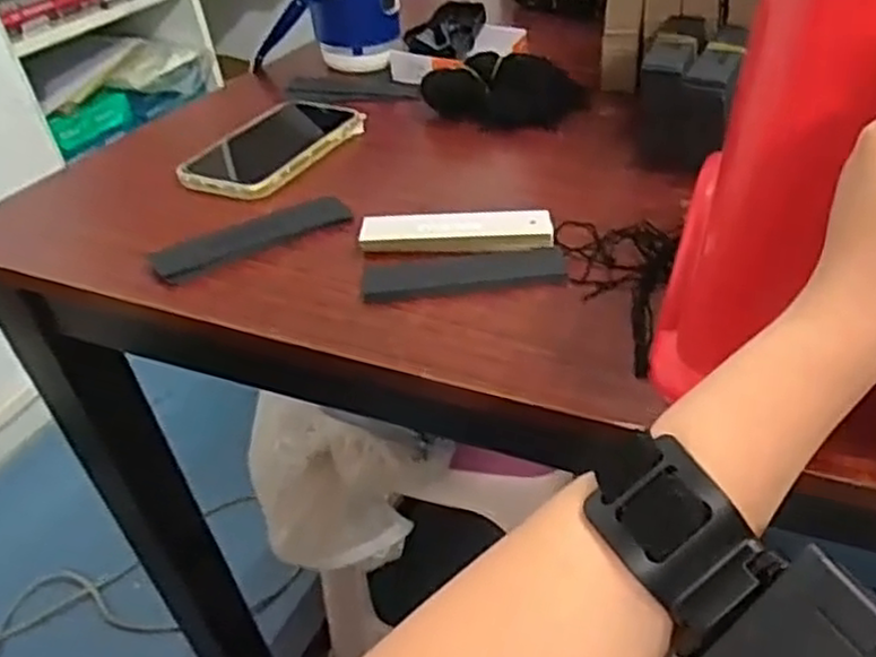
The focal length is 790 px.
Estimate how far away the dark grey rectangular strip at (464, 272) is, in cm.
51.0
